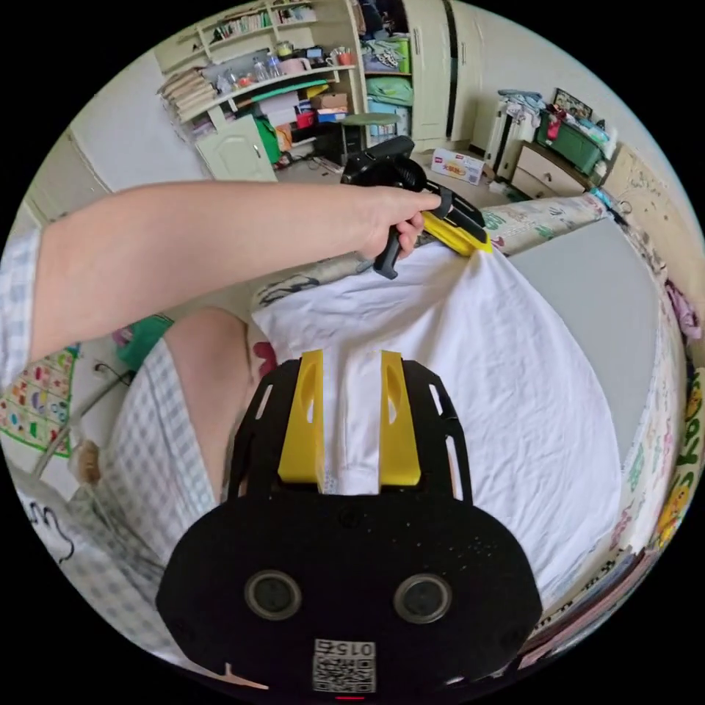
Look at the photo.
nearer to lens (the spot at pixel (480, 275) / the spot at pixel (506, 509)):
spot at pixel (506, 509)
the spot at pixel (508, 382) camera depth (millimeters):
411
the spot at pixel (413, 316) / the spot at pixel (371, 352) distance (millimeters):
133
